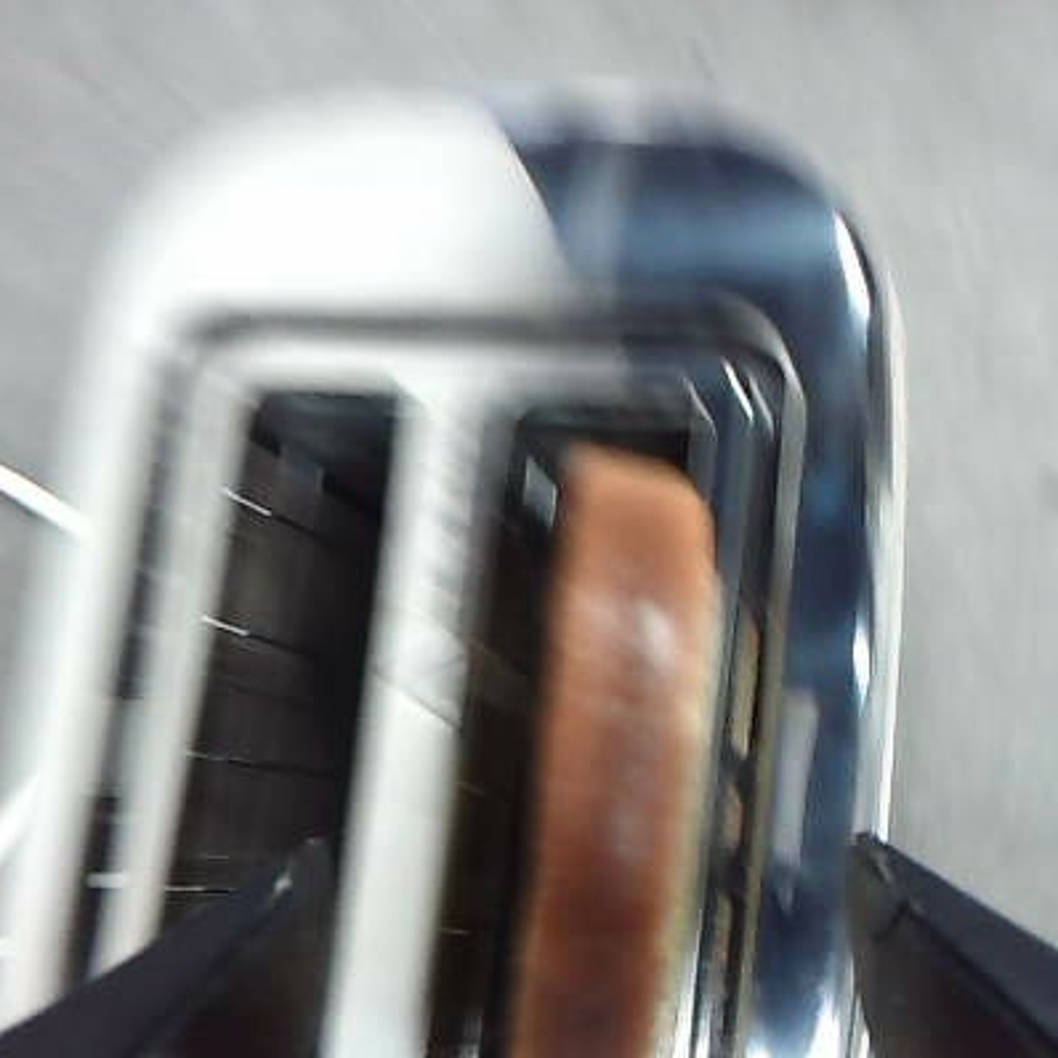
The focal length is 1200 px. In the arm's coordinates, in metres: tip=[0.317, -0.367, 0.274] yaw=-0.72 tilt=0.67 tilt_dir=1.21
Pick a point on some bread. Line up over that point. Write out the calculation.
Bread: at (610, 793)
Going straight down, the gripper lands at: (701, 903)
Offset right in the picture ≈ -0.014 m
Offset up in the picture ≈ 0.017 m
Picture right, in the arm's axes = (cos(yaw), sin(yaw)) = (cos(-0.72), sin(-0.72)) = (0.752, -0.659)
Picture up, in the arm's axes = (-sin(yaw), cos(yaw)) = (0.659, 0.752)
Move = offset right · picture right + offset up · picture up = -0.014 · (0.752, -0.659) + 0.017 · (0.659, 0.752) = (0.001, 0.022) m
Goal = tip + move = (0.317, -0.367) + (0.001, 0.022) = (0.318, -0.345) m
Distance to move = √(0.001² + 0.022²) = 0.022 m
Already lined up (within 0.02 m)? 0.022 ≥ 0.02, so no
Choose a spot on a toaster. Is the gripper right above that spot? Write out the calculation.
Toaster: at (301, 261)
Going straight down, the gripper lands at: (701, 903)
Offset right in the picture ≈ -0.075 m
Offset up in the picture ≈ 0.125 m
Picture right, in the arm's axes = (cos(yaw), sin(yaw)) = (cos(-0.72), sin(-0.72)) = (0.752, -0.659)
Picture up, in the arm's axes = (-sin(yaw), cos(yaw)) = (0.659, 0.752)
Move = offset right · picture right + offset up · picture up = -0.075 · (0.752, -0.659) + 0.125 · (0.659, 0.752) = (0.026, 0.143) m
Goal = tip + move = (0.317, -0.367) + (0.026, 0.143) = (0.343, -0.224) m
Distance to move = √(0.026² + 0.143²) = 0.145 m
Lined up (within 0.02 m)? 0.145 ≥ 0.02, so no
